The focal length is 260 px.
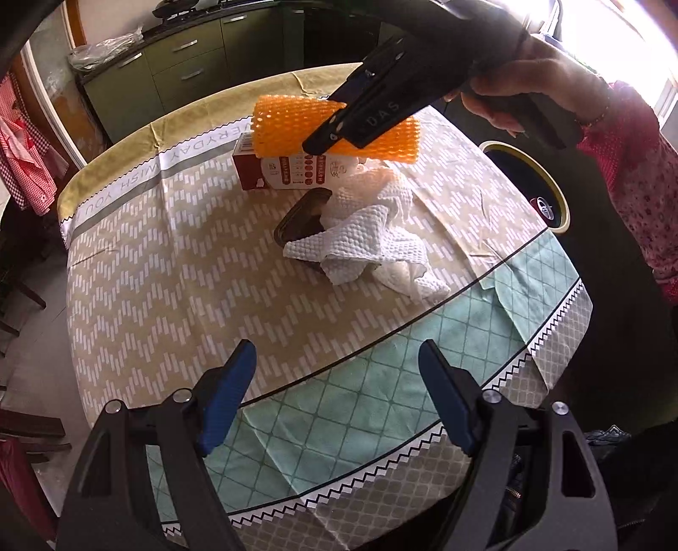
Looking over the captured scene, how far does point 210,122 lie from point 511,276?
43.6cm

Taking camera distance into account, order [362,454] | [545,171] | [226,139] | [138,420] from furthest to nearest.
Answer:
[545,171], [226,139], [362,454], [138,420]

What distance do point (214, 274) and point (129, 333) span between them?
10.4 centimetres

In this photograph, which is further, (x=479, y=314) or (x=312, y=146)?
(x=479, y=314)

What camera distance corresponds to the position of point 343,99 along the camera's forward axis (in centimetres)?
18.8

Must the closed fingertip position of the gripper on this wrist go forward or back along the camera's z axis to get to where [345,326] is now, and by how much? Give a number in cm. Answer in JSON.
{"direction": "forward", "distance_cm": 6.9}

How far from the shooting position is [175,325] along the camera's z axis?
188mm

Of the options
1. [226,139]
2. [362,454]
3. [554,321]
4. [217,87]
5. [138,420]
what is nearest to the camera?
[138,420]

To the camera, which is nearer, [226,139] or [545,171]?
[226,139]

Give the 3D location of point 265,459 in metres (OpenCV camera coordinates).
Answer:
(-0.053, 0.133, 0.153)

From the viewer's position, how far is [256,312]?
19.9cm

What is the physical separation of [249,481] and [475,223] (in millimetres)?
322

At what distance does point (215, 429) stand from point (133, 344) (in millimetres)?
176

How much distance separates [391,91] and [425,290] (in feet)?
0.472

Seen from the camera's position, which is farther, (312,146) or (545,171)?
(545,171)

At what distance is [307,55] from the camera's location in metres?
1.092

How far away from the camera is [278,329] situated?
0.195m

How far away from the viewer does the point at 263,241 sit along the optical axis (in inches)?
8.85

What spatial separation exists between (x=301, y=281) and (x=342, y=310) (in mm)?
41

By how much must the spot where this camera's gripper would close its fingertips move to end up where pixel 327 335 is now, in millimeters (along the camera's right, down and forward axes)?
(-7, 9, 65)

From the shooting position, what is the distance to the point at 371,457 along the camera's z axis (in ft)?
0.519

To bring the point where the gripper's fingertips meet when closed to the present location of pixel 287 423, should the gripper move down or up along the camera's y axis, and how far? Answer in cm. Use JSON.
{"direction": "down", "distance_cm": 7.1}

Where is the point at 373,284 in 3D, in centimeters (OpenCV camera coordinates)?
(3.0, 0.5, 21.5)

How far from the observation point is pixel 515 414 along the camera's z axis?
0.203ft

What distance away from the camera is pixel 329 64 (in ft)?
3.379

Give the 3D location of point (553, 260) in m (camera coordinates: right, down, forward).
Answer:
(0.269, -0.022, 0.240)

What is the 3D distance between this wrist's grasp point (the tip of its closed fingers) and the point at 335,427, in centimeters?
8.3
